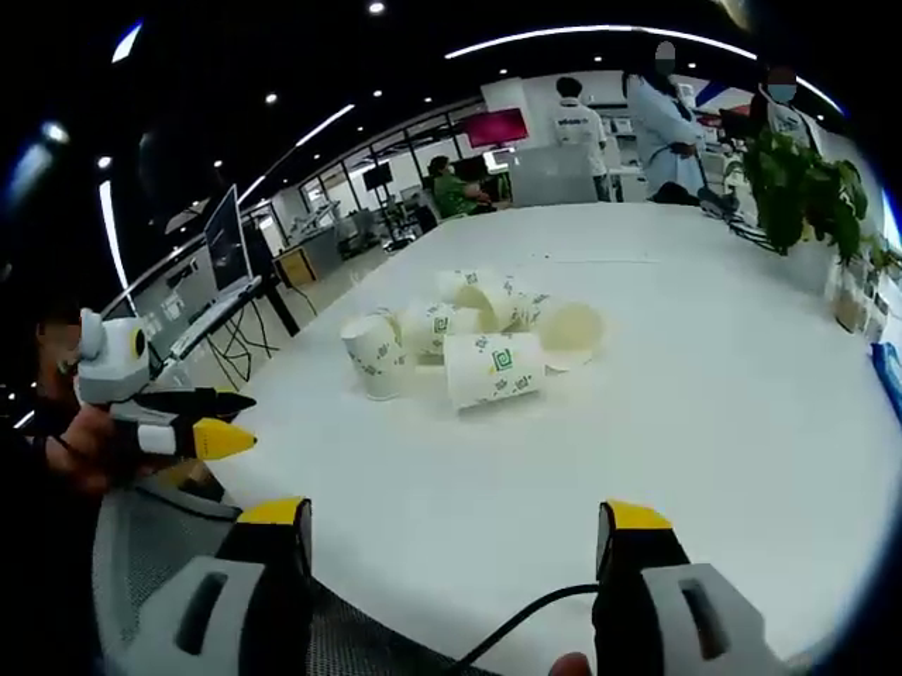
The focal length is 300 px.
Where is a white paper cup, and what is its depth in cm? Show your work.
Position in the image: (489, 366)
Edges: (447, 373), (542, 362)
Size in the image = sqrt((542 - 447)^2 + (373 - 362)^2) = 96 px
Actual size ≈ 8.3 cm
Distance from the camera = focal length * actual size / size in the image = 300 * 8.3 / 96 = 25.9 cm
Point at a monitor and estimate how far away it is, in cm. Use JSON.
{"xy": [496, 127], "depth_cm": 212.2}
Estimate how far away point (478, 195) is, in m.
2.155
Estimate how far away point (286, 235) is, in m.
4.810
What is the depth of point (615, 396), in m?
0.242
